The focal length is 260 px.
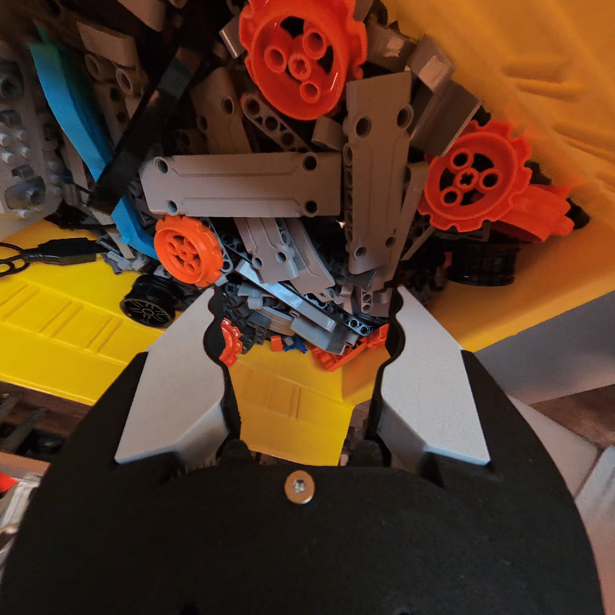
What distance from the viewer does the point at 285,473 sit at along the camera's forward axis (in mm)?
52

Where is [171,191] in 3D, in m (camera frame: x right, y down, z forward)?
(-0.061, -0.052, 0.115)

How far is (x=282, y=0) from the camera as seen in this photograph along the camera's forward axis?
0.069 metres

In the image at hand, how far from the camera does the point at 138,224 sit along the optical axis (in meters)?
0.143

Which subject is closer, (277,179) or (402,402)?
(402,402)

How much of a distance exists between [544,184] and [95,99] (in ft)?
0.653

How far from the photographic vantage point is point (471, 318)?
5.79 inches

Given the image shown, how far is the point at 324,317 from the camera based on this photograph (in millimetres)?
161

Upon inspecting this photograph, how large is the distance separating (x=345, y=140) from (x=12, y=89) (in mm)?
125

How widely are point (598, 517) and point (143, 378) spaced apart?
298 millimetres

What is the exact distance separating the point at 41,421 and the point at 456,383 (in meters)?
4.391

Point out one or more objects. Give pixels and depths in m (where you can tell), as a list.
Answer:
- black wheel (148,306): 0.155 m
- grey panel (239,186): 0.107 m
- grey beam (299,316): 0.169 m
- small orange gear (229,342)
- black cable (50,253)

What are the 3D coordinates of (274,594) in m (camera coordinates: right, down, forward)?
(-0.005, 0.043, 0.038)

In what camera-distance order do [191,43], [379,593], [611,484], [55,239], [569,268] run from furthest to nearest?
[611,484] → [55,239] → [569,268] → [191,43] → [379,593]

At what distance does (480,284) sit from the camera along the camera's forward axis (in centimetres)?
12.5

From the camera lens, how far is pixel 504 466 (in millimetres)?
57

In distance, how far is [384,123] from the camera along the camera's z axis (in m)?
0.088

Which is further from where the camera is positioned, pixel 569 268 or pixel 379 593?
pixel 569 268
